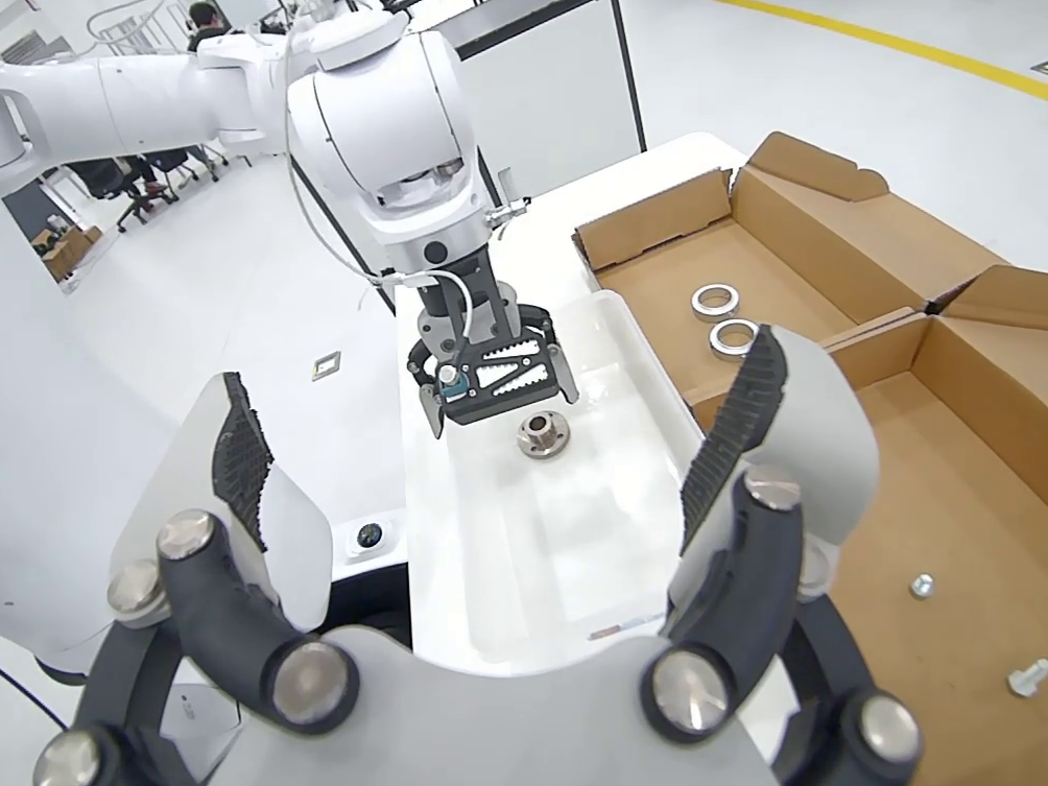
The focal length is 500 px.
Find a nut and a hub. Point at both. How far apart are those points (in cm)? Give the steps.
Nut: at (921, 588), depth ~ 32.0 cm
Hub: at (543, 437), depth ~ 50.5 cm
Gap across the image ~ 25.8 cm
Depth gap = 50.5 - 32.0 = 18.5 cm
Distance = sqrt(gap across the image**2 + depth gap**2) = sqrt(25.8**2 + 18.5**2) = 31.7 cm
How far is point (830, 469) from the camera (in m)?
0.076
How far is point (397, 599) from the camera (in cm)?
58.9
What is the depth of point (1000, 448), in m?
0.356
